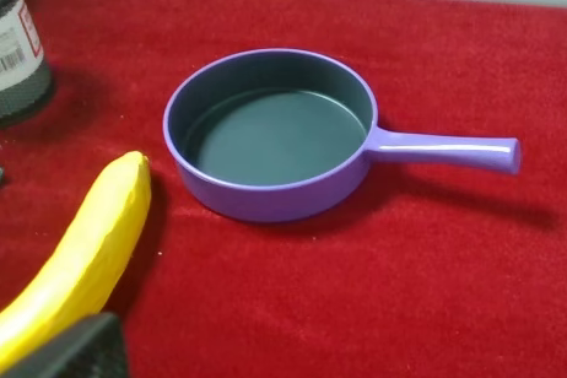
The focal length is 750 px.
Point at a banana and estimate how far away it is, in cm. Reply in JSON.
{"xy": [73, 285], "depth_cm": 41.4}
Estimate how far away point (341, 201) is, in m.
0.507
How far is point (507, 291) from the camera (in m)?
0.460
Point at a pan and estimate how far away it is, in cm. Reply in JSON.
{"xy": [274, 135], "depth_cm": 54.8}
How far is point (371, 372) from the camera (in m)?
0.420
